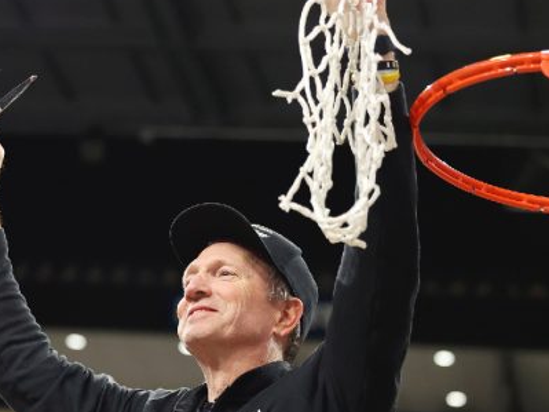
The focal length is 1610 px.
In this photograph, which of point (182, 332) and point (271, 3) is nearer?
point (182, 332)

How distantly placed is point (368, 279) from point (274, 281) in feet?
1.57

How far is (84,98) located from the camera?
1961cm

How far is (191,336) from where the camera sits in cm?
331

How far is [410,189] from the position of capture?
9.91 ft

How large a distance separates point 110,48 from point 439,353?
17.3ft

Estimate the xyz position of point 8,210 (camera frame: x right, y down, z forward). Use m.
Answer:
(-3.24, 0.05, 19.53)

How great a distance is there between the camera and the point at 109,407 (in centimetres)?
343

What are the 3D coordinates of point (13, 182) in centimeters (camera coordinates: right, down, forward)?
(-322, -29, 1972)

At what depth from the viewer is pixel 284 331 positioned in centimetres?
343

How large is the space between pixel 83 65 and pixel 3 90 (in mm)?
1426

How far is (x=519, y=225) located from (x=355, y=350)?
15.9m

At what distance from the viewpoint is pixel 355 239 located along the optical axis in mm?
2954

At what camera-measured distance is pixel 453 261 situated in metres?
18.7

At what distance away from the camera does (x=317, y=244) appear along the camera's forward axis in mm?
18752

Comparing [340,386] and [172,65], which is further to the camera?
[172,65]

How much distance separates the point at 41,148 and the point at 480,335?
232 inches

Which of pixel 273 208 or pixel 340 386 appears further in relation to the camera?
pixel 273 208

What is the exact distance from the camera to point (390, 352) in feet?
9.81

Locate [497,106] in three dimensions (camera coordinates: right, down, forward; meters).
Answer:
(2.59, -1.15, 18.74)

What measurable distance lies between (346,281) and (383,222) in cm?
14
